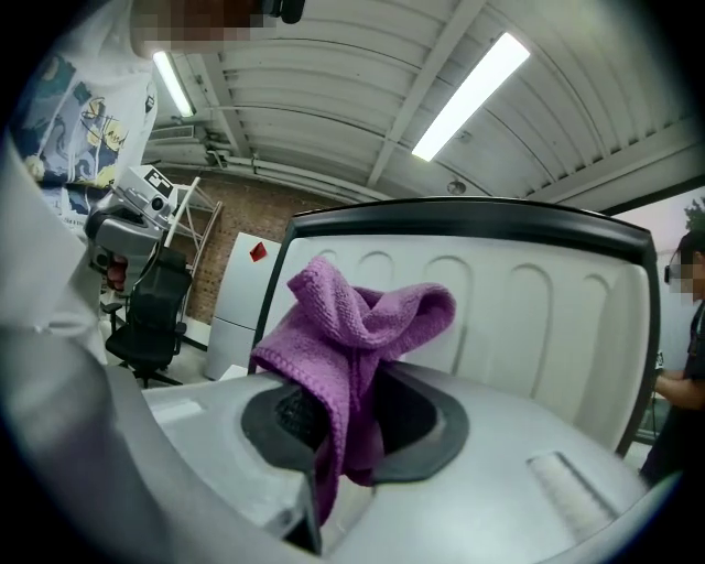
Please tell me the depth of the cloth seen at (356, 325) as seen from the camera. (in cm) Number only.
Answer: 8.4
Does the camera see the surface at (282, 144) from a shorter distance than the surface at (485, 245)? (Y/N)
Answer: N
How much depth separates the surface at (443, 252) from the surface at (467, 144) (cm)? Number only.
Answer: 98.4
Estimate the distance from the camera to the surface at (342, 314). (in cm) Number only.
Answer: 8.5
